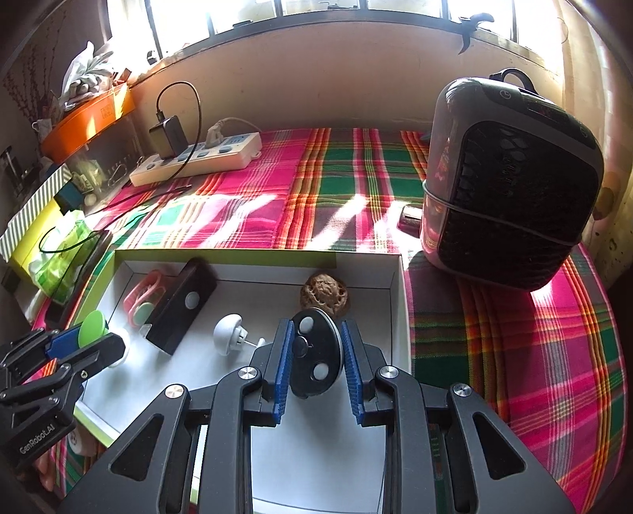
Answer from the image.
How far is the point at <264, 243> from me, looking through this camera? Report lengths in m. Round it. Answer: 0.20 m.
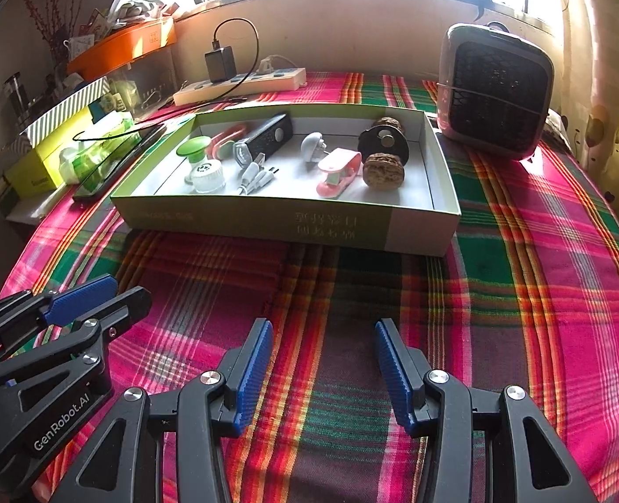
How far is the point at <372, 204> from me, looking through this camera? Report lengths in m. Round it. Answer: 0.13 m.
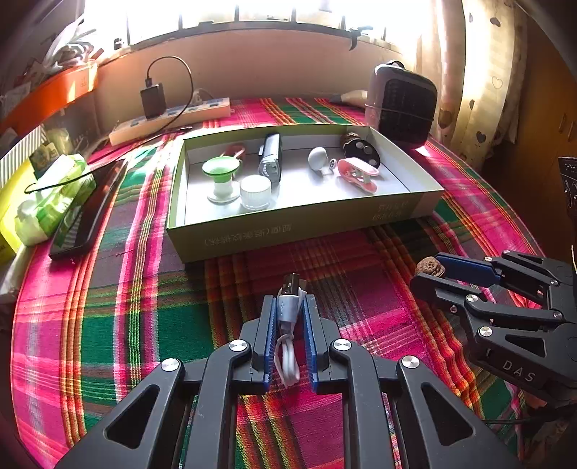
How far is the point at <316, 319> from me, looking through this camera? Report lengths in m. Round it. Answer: 0.10 m.
